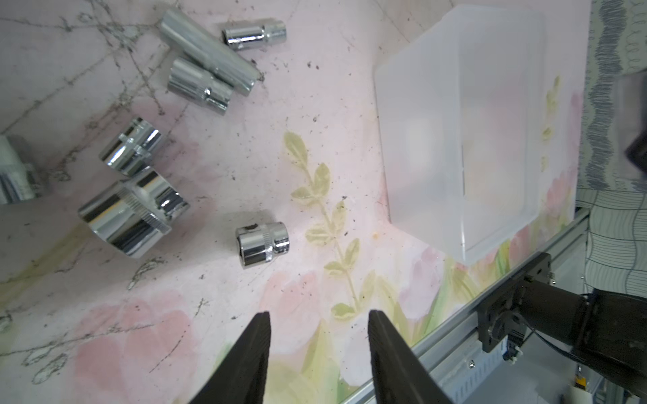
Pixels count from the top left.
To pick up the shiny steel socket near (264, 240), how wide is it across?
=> 3 cm, roughly.
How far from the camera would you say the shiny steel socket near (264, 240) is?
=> About 13 cm.
